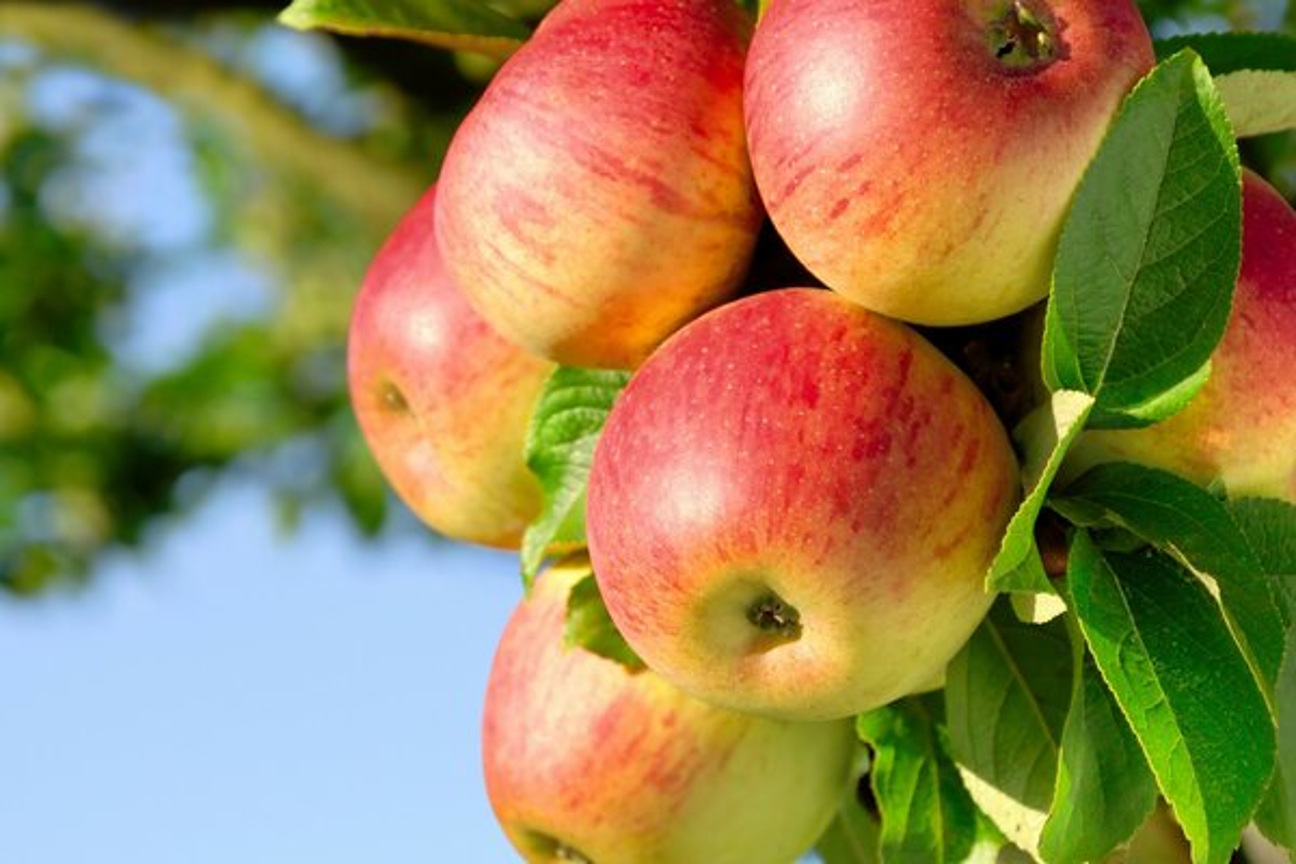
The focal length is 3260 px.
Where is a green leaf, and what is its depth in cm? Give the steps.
Pixel: (1150, 251)
Endpoints: (1107, 424), (1193, 57)
Size in pixels = √((1193 - 1107)² + (424 - 57)²) = 377 px
Physical size ≈ 6.3 cm
Distance from the camera = focal length × physical size / size in pixels = 3260 × 6.3 / 377 = 54.5 cm
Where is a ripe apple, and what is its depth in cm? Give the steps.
Pixel: (800, 506)
Endpoints: (709, 700), (886, 320)
Size in pixels = √((886 - 709)² + (700 - 320)²) = 419 px
Physical size ≈ 7.0 cm
Distance from the camera = focal length × physical size / size in pixels = 3260 × 7.0 / 419 = 54.5 cm
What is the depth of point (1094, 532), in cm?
55.9
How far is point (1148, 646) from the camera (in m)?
0.54
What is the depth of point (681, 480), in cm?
54.5
